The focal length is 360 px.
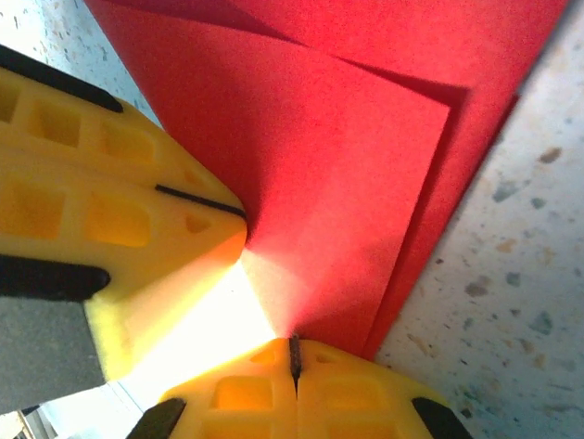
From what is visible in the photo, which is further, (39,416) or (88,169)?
(39,416)

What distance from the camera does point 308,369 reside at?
72mm

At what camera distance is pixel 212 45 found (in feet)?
0.230

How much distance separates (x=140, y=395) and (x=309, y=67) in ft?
0.705

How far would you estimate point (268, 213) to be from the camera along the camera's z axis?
79mm

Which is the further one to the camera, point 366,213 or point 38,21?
point 38,21

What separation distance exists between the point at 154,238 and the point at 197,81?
0.117ft

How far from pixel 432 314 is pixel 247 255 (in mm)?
45

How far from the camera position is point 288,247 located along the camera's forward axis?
0.079m

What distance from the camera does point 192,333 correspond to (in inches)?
5.16

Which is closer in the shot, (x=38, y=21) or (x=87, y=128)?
(x=87, y=128)

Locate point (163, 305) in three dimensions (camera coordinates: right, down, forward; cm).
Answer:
(-2.3, 1.5, 6.4)

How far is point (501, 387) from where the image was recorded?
6.1 cm

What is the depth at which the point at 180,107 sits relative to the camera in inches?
3.24

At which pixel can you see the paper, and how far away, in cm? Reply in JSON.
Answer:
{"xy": [348, 137], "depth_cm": 6.0}

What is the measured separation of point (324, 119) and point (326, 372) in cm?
4.8

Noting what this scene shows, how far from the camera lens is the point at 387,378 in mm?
68

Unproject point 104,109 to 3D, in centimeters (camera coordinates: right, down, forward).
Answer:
(-3.8, -2.2, 7.4)
